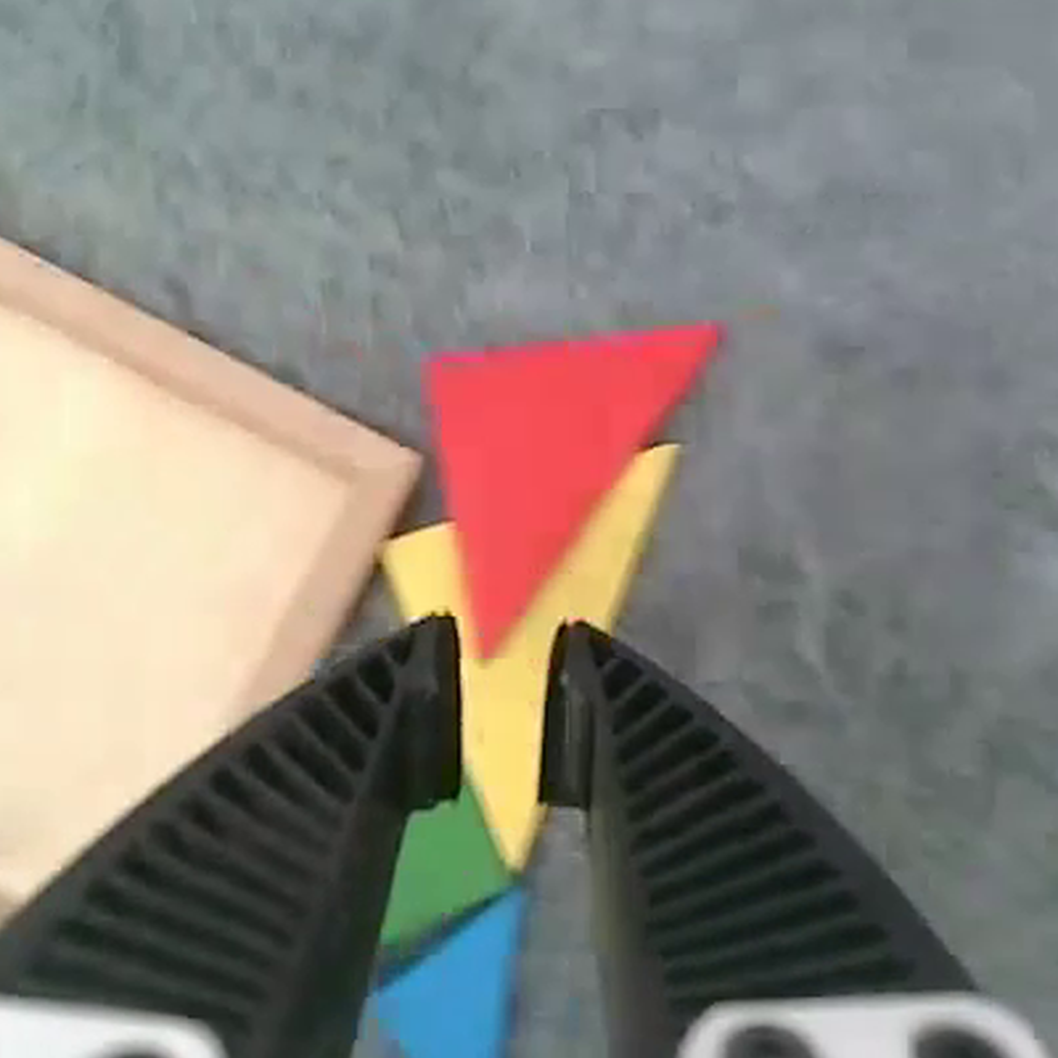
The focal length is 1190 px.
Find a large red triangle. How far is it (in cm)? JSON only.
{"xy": [540, 427], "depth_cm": 25.4}
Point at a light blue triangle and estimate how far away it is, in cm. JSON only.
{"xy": [440, 1009], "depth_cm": 21.8}
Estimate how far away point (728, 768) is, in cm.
10.5
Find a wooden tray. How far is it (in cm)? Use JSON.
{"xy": [11, 540], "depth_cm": 23.1}
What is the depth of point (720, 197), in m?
0.282
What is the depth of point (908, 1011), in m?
0.075
